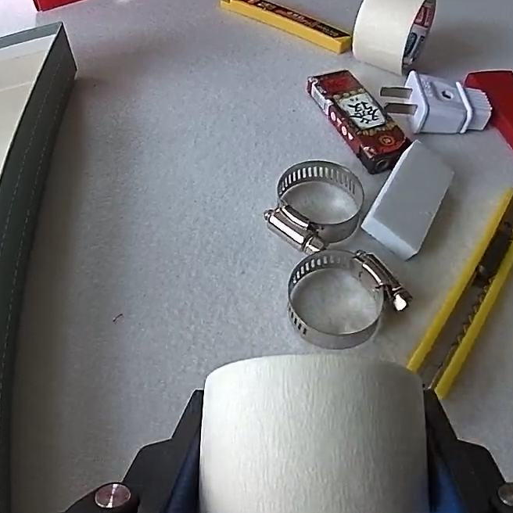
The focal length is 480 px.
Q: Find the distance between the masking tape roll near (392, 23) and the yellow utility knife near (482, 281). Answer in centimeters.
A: 13.8 centimetres
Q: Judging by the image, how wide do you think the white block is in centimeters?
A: 2.5 centimetres
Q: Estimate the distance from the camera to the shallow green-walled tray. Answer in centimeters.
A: 16.2 centimetres
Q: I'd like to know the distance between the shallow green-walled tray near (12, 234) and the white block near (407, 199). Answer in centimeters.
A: 15.9 centimetres
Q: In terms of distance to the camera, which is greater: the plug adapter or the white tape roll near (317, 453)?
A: the plug adapter
